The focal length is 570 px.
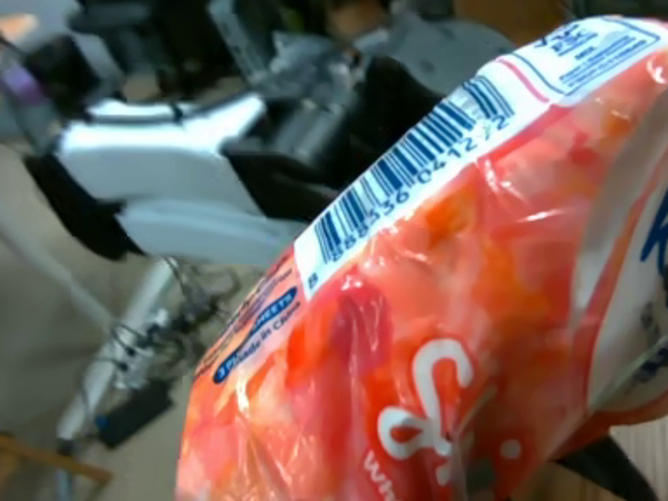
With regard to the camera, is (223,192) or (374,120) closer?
(374,120)

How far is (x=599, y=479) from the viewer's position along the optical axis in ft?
0.823

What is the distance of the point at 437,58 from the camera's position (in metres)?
0.263

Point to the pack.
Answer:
(477, 279)

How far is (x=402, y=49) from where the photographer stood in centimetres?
26.8

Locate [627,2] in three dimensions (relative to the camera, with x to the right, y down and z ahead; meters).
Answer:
(0.188, -0.159, 0.338)

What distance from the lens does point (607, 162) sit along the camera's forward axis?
0.063 meters

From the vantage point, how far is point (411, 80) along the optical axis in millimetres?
259

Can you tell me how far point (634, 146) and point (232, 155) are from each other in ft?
0.978

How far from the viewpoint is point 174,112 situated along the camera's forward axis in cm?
42.0

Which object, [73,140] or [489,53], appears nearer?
[489,53]

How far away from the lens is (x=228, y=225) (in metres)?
0.430

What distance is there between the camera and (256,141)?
33.8cm

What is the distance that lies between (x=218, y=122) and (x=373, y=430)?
343 mm

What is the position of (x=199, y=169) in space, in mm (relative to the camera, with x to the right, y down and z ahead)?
(-86, -53, 378)

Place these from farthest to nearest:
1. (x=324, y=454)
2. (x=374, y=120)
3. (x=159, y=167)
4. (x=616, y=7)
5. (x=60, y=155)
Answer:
1. (x=60, y=155)
2. (x=159, y=167)
3. (x=616, y=7)
4. (x=374, y=120)
5. (x=324, y=454)

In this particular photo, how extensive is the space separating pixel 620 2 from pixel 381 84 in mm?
190
